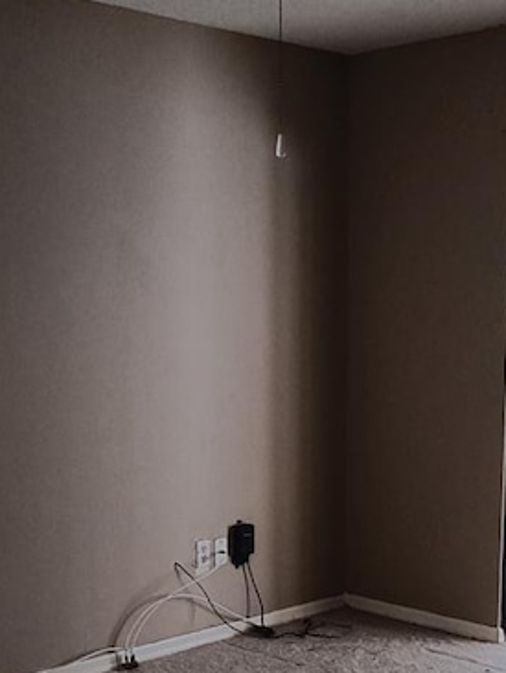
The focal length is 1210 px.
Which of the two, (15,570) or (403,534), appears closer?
(15,570)

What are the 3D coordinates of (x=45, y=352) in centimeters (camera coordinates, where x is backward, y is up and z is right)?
(-433, -6, -73)

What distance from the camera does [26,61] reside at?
4302 mm

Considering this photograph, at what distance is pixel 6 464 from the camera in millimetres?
4223

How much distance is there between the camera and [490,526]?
488 centimetres

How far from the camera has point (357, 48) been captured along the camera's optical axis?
208 inches

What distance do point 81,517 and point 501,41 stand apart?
243 cm

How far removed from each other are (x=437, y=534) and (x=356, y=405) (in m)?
0.70

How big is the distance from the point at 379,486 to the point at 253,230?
1.24 m

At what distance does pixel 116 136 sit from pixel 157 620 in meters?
1.83

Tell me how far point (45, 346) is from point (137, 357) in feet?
1.37

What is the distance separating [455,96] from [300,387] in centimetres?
134

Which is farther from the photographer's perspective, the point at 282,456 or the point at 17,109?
the point at 282,456

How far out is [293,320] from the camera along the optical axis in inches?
205

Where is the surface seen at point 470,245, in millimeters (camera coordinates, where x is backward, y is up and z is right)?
(-4935, 359, 872)

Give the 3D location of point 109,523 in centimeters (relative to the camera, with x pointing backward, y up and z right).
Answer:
(-453, -70, -54)

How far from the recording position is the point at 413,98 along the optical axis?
5156 millimetres

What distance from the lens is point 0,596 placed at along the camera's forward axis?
4.21m

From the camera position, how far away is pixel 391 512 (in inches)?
207

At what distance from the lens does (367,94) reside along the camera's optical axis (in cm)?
534
